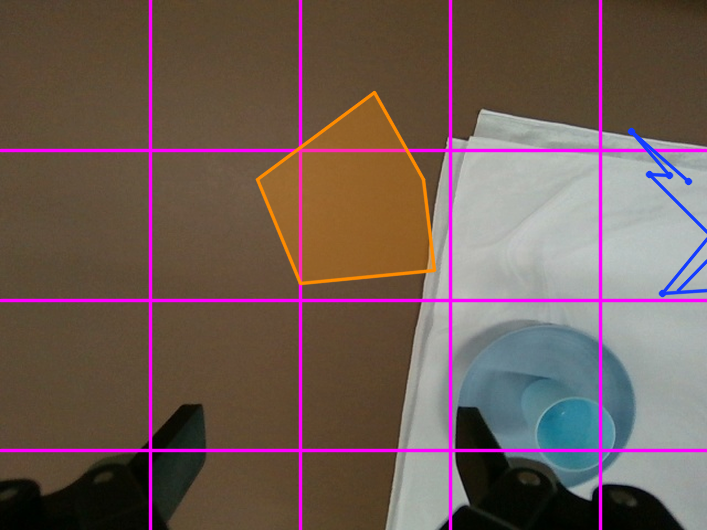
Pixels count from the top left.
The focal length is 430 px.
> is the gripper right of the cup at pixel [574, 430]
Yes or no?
No.
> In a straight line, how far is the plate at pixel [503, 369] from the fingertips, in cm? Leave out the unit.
38.8
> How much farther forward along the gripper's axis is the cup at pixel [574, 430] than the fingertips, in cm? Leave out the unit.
27.8
